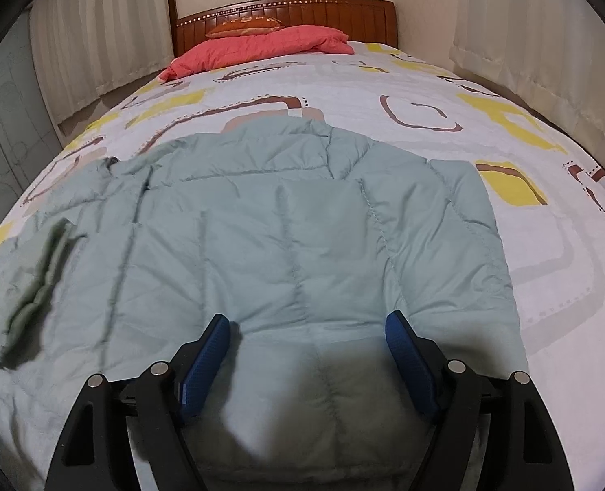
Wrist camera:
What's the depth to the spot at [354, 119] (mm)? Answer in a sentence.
The spot at [354, 119] sits 284 millimetres from the camera.
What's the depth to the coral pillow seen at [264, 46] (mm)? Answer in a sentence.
The coral pillow seen at [264, 46] sits 832 millimetres from the camera.
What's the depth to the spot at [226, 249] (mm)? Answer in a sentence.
The spot at [226, 249] sits 138 millimetres from the camera.
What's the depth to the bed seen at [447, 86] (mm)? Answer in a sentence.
The bed seen at [447, 86] sits 473 millimetres from the camera.
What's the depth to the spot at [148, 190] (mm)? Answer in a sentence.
The spot at [148, 190] sits 182 millimetres from the camera.
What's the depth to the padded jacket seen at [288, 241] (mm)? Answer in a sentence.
The padded jacket seen at [288, 241] sits 139 millimetres from the camera.
